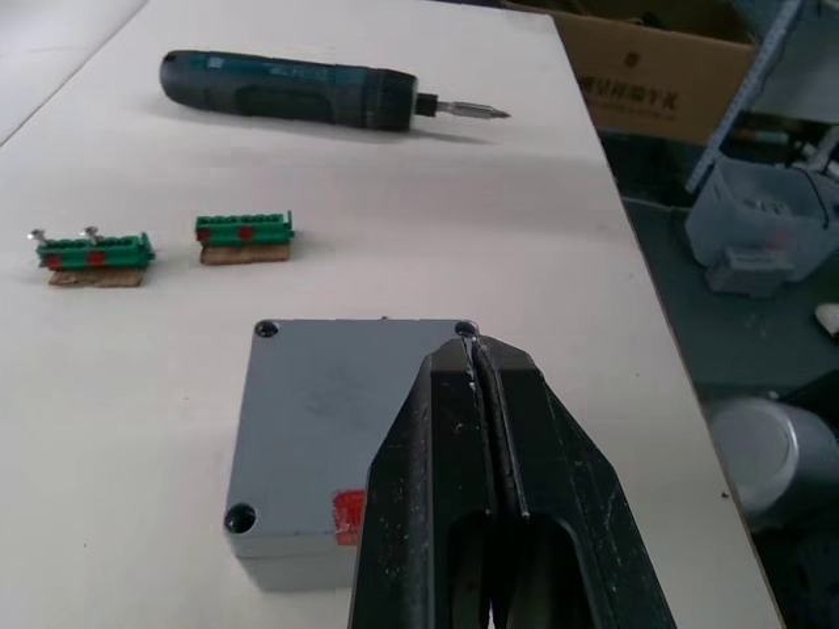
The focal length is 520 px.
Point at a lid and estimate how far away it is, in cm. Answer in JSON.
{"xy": [348, 419], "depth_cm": 15.4}
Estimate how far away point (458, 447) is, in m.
0.064
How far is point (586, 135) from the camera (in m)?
0.387
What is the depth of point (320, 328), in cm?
17.4
